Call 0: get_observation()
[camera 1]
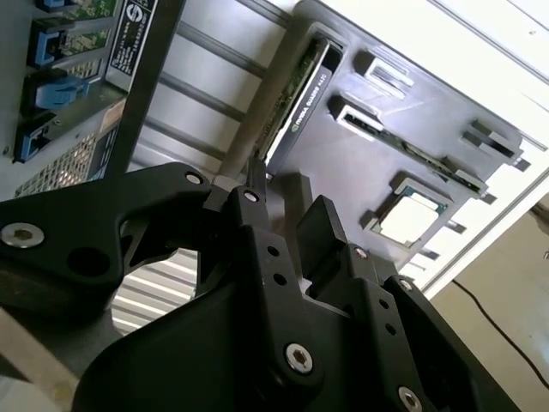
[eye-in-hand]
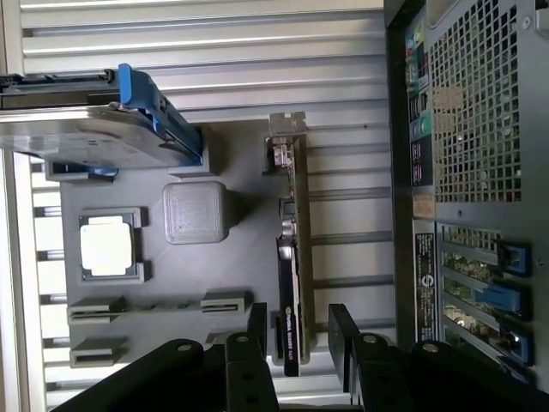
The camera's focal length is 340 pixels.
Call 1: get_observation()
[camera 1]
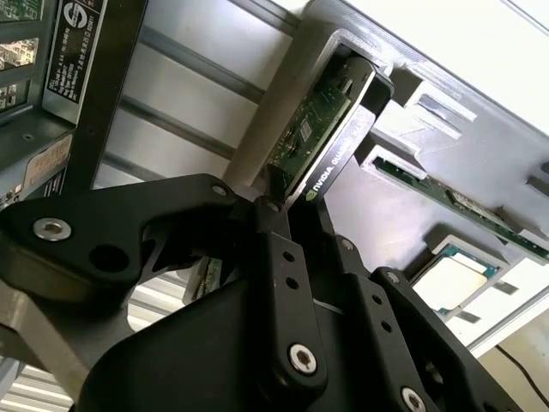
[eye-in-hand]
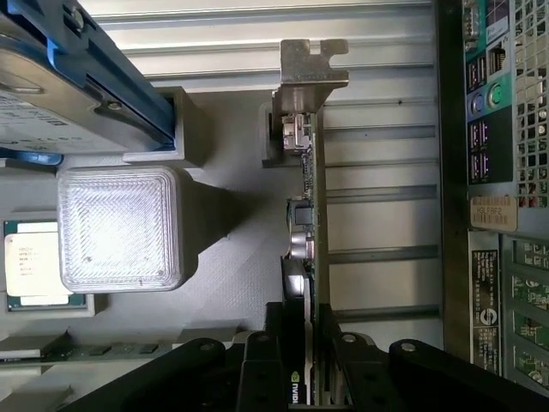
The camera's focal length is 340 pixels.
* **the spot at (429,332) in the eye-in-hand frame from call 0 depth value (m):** 0.283
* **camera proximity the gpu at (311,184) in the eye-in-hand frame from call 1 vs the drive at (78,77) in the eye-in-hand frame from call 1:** drive
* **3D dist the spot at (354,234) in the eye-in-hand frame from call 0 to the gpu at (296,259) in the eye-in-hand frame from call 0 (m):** 0.096
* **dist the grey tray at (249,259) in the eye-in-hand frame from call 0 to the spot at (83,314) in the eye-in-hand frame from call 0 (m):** 0.142
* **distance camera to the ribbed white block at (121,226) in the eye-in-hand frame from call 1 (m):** 0.074
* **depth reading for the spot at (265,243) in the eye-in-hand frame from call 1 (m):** 0.214
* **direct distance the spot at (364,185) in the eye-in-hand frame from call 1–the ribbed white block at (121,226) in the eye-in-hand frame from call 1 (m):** 0.173
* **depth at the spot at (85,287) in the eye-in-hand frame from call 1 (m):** 0.075
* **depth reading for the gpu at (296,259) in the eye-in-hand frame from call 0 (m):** 0.224
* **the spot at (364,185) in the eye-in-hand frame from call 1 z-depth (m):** 0.220
